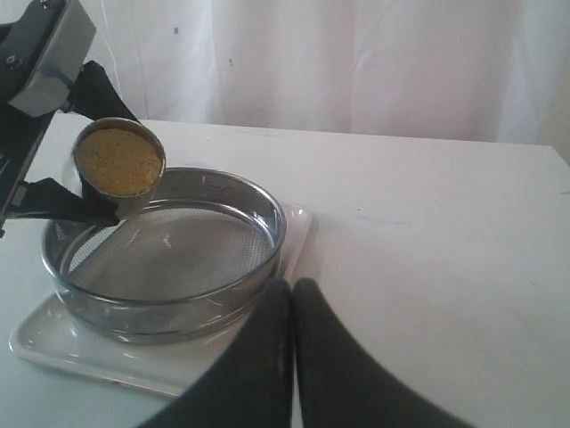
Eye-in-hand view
the flat white plastic tray @ (x=53, y=343) left-right relation to gripper: Left.
the flat white plastic tray @ (x=53, y=343) camera depth: 33.3 cm.
the flat white plastic tray @ (x=53, y=343) vertical misalignment, end effector frame: Down: 14.6 cm.
